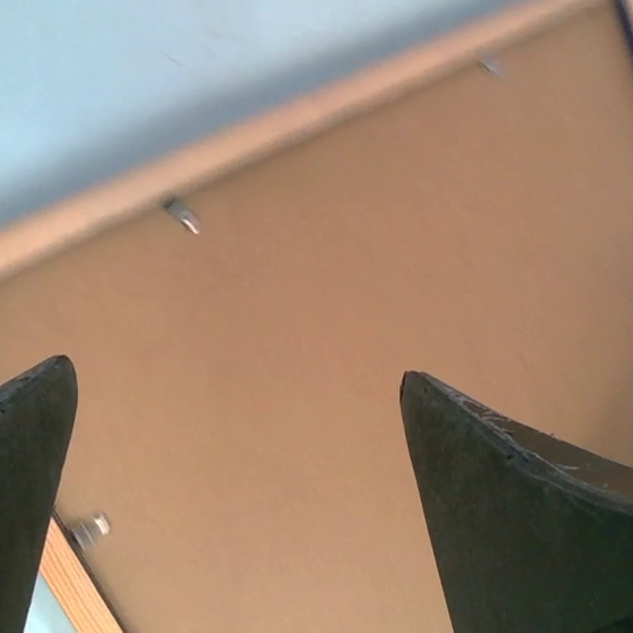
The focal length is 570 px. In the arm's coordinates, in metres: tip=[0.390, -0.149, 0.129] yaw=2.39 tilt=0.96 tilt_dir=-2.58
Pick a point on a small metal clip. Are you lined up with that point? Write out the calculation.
Small metal clip: pixel (174, 205)
Going straight down, the gripper lands at: (151, 366)
Error right in the picture ≈ 0.010 m
Error up in the picture ≈ 0.074 m
Picture right, in the arm's axes = (cos(yaw), sin(yaw)) = (cos(2.39), sin(2.39)) = (-0.731, 0.683)
Picture up, in the arm's axes = (-sin(yaw), cos(yaw)) = (-0.683, -0.731)
Move = error right × picture right + error up × picture up = 0.010 × (-0.731, 0.683) + 0.074 × (-0.683, -0.731) = (-0.058, -0.047) m
Target = tip + move = (0.390, -0.149) + (-0.058, -0.047) = (0.332, -0.196) m
Distance to move = √((-0.058)² + (-0.047)²) = 0.075 m
Lined up (within 0.02 m)? 0.075 ≥ 0.02, so no
